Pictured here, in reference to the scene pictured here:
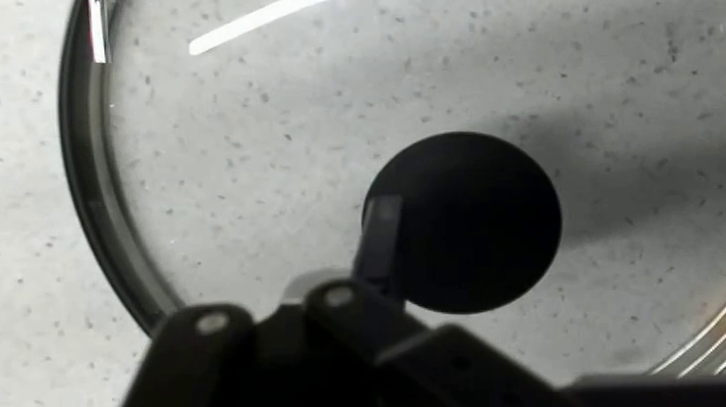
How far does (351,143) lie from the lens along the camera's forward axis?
0.27 metres

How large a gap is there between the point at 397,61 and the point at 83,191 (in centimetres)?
12.2

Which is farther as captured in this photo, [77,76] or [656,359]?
[656,359]

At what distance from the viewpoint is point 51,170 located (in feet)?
0.95

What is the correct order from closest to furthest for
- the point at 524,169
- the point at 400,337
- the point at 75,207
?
the point at 400,337, the point at 524,169, the point at 75,207

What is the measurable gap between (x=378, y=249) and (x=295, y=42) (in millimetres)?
138

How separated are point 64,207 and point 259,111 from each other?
0.09 meters

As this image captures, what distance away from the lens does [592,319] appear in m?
0.29

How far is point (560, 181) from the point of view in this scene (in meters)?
0.27

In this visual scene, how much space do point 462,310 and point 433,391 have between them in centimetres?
13.1

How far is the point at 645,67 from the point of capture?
24.5 cm

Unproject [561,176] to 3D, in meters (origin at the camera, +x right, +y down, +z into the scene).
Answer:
(0.076, -0.010, 0.266)

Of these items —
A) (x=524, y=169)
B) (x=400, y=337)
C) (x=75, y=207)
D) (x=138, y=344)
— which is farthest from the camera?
(x=138, y=344)

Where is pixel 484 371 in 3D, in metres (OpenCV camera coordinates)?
(0.015, 0.021, 0.090)

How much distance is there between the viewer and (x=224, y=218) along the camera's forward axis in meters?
0.29

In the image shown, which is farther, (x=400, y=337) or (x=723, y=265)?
(x=723, y=265)

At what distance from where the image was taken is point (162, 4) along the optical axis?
256mm

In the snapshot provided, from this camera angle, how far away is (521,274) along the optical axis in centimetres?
21.0

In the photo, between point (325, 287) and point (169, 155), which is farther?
point (169, 155)

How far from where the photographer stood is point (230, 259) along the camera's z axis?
0.30 meters

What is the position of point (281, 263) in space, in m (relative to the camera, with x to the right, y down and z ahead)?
(-0.031, 0.023, 0.294)

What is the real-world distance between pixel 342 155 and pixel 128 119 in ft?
0.26

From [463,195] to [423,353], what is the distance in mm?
112
